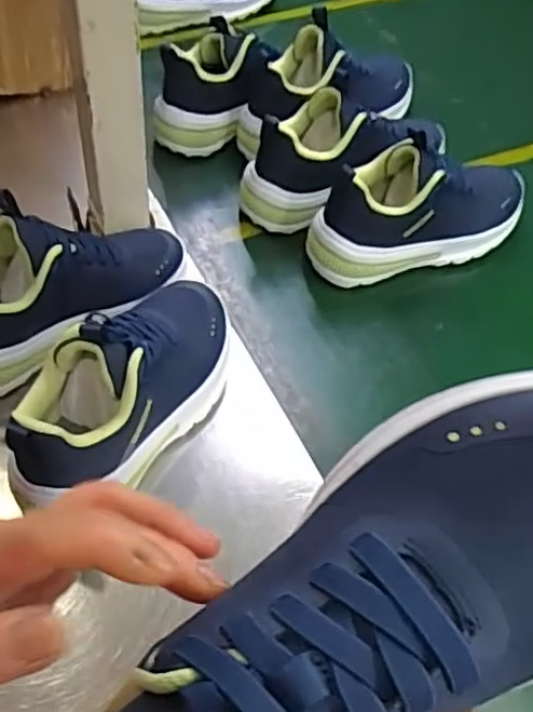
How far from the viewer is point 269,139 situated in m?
0.624

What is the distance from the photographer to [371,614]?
0.175 metres

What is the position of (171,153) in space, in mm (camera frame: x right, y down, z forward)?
(-102, -199, 733)

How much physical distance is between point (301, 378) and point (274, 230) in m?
0.169

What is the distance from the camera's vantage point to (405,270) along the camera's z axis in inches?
25.39

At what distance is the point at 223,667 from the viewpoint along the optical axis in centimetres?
16.8

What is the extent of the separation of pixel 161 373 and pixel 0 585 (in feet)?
0.787

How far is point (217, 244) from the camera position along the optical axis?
2.163ft

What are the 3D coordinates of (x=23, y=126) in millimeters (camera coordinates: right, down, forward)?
(-254, -229, 730)

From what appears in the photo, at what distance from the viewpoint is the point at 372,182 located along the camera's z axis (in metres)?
0.632

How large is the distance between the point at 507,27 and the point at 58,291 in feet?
2.438

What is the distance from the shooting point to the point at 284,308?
2.062 ft

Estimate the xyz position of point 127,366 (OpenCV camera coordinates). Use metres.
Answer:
(-0.084, 0.009, 0.409)

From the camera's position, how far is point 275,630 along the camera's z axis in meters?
0.175

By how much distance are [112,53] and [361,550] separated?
0.416 meters

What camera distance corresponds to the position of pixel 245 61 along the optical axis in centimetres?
69.1

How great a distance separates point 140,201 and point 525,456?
0.458 meters
